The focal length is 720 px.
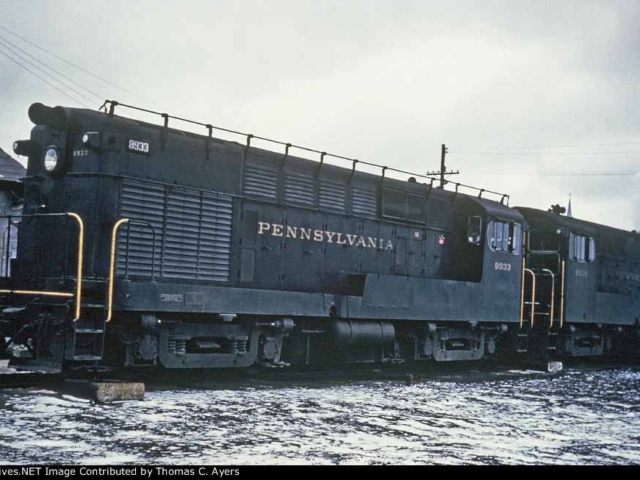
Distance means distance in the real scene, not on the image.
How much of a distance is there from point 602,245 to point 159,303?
12262 mm

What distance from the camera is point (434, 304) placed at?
12680mm

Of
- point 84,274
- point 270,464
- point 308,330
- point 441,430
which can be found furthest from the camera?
point 308,330

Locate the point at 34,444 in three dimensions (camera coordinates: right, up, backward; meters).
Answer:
(-2.16, -1.54, -5.41)

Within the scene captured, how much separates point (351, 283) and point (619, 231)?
9.68 metres

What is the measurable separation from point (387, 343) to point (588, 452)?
20.2 feet

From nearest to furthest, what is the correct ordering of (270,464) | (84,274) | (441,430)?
(270,464)
(441,430)
(84,274)

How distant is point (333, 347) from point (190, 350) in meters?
2.67

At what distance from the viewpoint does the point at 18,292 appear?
8.50 meters

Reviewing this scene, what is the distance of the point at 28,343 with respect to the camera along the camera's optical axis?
8.55m

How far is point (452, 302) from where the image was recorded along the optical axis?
1302cm

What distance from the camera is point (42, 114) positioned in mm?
9043

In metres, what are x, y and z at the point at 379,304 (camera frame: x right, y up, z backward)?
(0.96, -1.05, -11.71)

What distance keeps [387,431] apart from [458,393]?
11.6 feet

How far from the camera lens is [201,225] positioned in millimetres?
9881

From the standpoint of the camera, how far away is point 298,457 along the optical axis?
17.6ft

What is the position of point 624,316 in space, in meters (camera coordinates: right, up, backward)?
(7.43, -1.86, -17.79)

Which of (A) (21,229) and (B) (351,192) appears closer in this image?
(A) (21,229)

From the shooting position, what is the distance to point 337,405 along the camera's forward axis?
27.0ft

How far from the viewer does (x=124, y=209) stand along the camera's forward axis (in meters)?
9.06

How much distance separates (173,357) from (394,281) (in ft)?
13.8

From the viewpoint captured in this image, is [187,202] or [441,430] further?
[187,202]

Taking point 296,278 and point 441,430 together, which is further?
point 296,278
